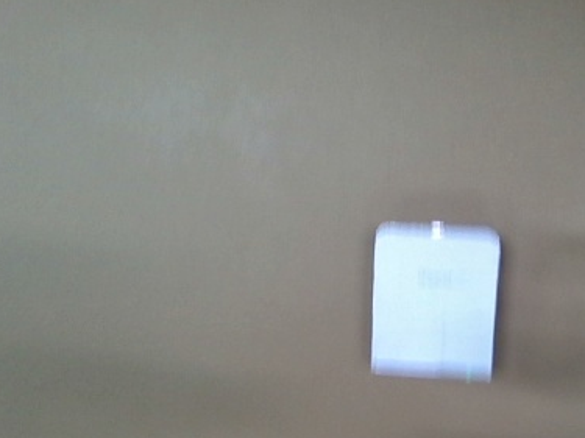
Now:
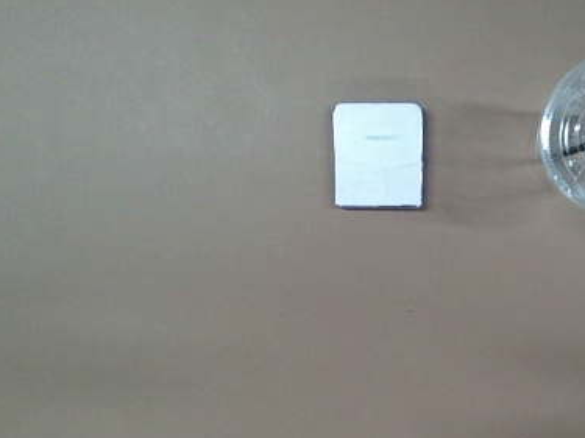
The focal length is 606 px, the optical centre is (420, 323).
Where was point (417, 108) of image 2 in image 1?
[493, 238]
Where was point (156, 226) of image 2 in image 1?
[125, 366]
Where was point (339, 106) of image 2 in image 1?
[384, 228]
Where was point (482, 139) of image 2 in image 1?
[581, 282]
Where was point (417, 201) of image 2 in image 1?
[484, 368]
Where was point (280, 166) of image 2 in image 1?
[296, 298]
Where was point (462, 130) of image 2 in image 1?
[553, 267]
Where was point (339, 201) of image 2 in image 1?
[374, 357]
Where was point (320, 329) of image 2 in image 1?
out of view
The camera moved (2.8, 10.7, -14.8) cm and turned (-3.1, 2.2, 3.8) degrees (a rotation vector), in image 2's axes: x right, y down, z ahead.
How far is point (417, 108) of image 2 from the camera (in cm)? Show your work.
In image 1: (493, 238)
Lens distortion: small
Without the rotation = (493, 238) rotated by (3.1, -2.2, -3.8) degrees = (463, 201)
Parallax in y = 201 - 108 = 93 px
Pixels from centre = 201 - 323 = -122 px
Depth = (focal length * move down - pixels from centre * move ahead) / parallax = (606 * 10.7 - (-122) * (-14.8)) / 93 = (6484.2 - 1805.6) / 93 = 4678.6 / 93 = 50.3 cm
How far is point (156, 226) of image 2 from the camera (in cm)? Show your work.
In image 1: (125, 366)
Lens distortion: small
Without the rotation = (125, 366) rotated by (3.1, -2.2, -3.8) degrees = (99, 354)
Parallax in y = 354 - 226 = 128 px
Pixels from centre = 354 - 323 = 31 px
Depth = (focal length * move down - pixels from centre * move ahead) / parallax = (606 * 10.7 - 31 * (-14.8)) / 128 = (6484.2 - (-458.8)) / 128 = 6943 / 128 = 54.2 cm
